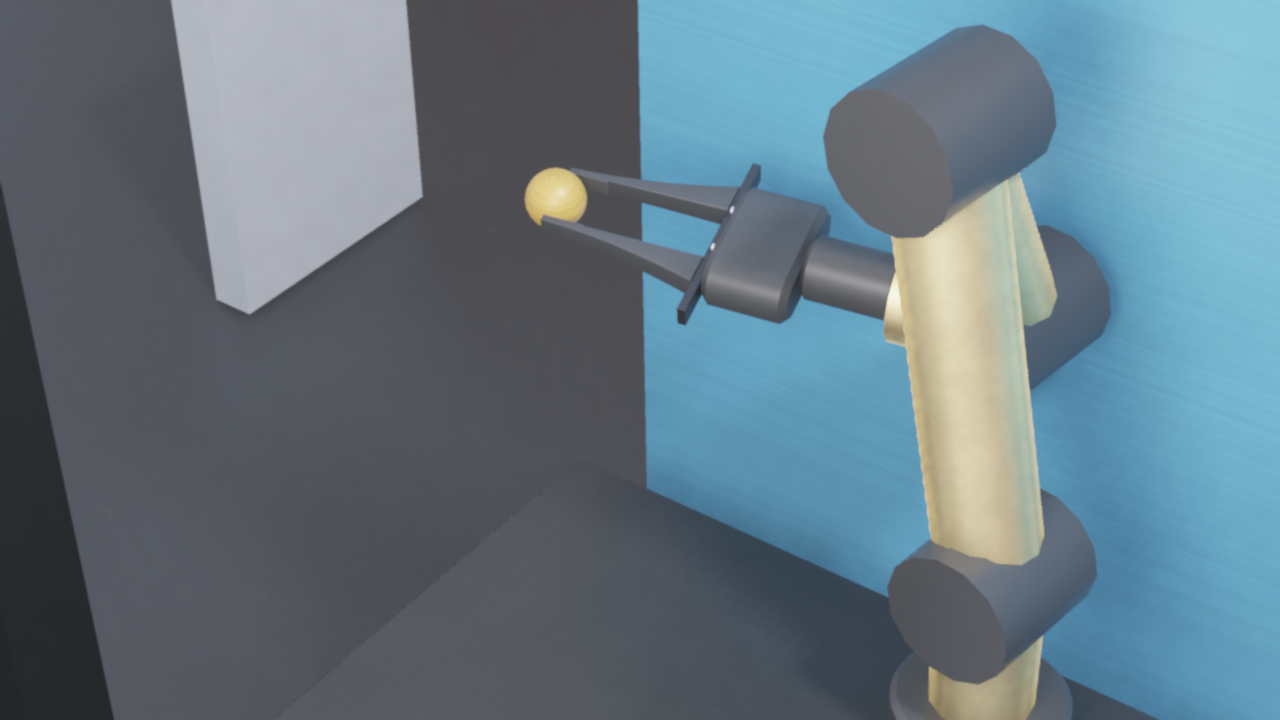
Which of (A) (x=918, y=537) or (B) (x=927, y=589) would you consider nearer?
(B) (x=927, y=589)

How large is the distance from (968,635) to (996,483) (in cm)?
9.6

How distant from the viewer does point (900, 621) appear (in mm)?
1372

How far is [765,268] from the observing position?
56.11 inches

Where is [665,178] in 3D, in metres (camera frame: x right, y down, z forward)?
(0.018, -0.127, 1.623)

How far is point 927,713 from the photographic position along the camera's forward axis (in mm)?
1412

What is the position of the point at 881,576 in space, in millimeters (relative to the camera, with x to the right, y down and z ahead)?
(177, 159, 1693)

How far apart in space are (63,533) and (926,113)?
135.1 cm

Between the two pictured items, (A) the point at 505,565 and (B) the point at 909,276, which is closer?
(B) the point at 909,276

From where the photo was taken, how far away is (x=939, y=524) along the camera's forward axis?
1.331 meters

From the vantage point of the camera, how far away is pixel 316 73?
325.6 cm

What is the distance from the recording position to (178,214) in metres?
3.542

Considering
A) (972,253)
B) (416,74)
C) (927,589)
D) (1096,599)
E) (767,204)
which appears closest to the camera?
(972,253)

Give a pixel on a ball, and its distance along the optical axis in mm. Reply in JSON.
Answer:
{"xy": [556, 195], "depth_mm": 1478}

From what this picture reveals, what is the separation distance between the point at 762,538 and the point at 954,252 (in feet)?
1.835

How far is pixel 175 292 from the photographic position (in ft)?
11.063

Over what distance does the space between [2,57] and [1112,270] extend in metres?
2.917

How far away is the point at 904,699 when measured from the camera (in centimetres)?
142.2
